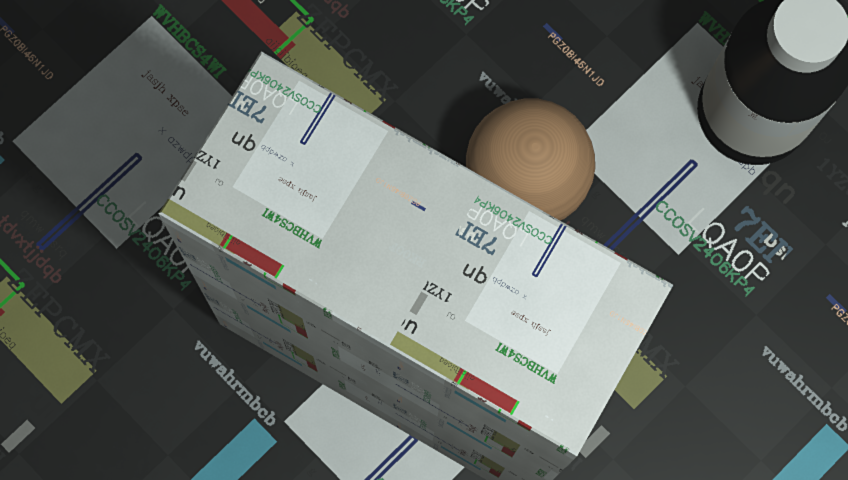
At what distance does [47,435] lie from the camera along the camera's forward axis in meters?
0.79

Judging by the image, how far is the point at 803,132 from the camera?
777 millimetres

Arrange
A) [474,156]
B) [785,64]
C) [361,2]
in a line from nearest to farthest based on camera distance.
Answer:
[785,64] < [474,156] < [361,2]

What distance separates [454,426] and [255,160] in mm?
144

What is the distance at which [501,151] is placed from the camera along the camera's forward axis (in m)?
0.77

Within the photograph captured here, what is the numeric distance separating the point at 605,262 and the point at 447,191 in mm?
57

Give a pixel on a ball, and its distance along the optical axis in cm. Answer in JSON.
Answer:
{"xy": [535, 154], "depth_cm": 76.1}

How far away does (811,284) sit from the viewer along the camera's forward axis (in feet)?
2.65

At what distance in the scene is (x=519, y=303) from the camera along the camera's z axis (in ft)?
1.92

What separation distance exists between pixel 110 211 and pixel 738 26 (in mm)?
289

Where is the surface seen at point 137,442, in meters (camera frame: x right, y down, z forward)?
(-0.125, 0.089, 0.789)

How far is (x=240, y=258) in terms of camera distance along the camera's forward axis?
0.59 m

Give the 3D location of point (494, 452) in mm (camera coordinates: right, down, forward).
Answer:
(27, 80, 683)

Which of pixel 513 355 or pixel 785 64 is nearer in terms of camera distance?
pixel 513 355

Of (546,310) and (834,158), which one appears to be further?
(834,158)

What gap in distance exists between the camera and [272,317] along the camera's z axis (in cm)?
67.6

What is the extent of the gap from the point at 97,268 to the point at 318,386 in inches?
4.43

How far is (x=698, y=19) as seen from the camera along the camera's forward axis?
0.83 meters
